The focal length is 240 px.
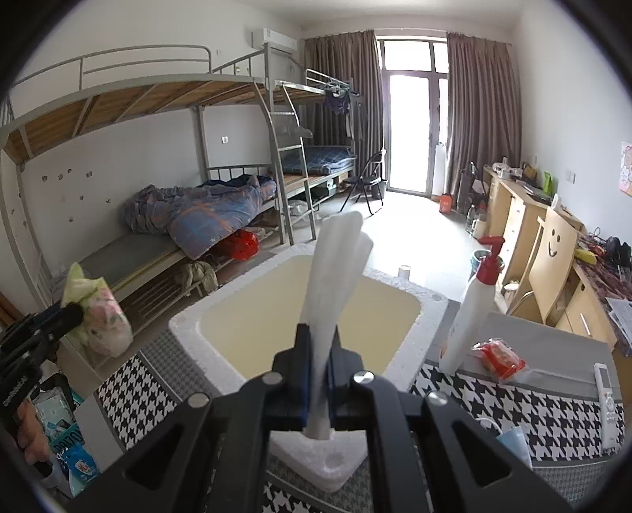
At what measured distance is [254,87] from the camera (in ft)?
4.541

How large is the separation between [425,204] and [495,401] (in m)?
3.420

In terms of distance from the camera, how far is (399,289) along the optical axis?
0.204m

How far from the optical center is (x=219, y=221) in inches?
51.93

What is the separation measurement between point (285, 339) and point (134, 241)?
1790mm

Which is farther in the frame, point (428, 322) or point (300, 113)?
point (300, 113)

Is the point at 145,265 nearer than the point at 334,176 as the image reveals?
Yes

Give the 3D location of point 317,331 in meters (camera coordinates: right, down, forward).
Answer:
(0.000, 0.027, 0.101)

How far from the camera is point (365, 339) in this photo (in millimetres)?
239

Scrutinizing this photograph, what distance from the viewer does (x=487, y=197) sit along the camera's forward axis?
2251mm

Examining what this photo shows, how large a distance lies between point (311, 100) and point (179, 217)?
250.3cm

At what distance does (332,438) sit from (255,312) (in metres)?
0.156

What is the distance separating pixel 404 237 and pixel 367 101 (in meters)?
2.266

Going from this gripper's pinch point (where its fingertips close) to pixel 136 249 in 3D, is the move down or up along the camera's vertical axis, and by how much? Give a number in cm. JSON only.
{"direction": "up", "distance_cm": 16.6}

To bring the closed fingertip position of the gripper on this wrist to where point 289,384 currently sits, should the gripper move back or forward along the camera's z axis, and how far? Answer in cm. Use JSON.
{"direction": "back", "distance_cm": 5.3}

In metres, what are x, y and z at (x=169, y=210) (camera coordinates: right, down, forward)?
(-0.977, -0.385, 1.362)

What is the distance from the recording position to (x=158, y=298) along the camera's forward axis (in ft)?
4.862

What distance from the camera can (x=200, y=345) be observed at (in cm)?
15.7

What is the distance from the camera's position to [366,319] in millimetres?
234

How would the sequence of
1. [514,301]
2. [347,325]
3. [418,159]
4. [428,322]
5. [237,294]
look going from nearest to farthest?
[428,322] < [237,294] < [347,325] < [514,301] < [418,159]

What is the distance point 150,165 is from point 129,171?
230 millimetres

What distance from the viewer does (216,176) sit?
2.388 metres

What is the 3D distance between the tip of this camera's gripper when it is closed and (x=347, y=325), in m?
0.129

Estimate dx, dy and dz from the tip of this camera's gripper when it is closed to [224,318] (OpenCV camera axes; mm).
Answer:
(-85, 9, 78)

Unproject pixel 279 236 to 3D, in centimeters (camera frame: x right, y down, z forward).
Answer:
(-37.2, -31.8, 238.2)

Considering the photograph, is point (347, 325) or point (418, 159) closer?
point (347, 325)

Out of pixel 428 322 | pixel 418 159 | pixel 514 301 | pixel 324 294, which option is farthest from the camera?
pixel 418 159
